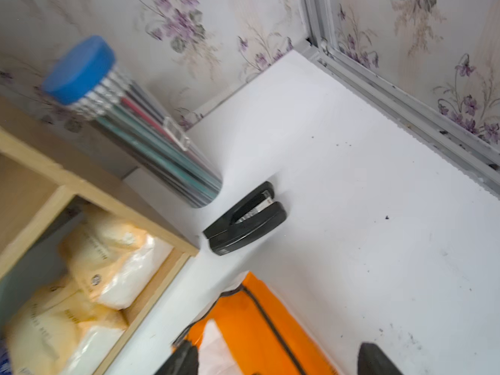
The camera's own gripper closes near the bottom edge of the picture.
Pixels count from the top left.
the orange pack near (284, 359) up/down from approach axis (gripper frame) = down 82 mm
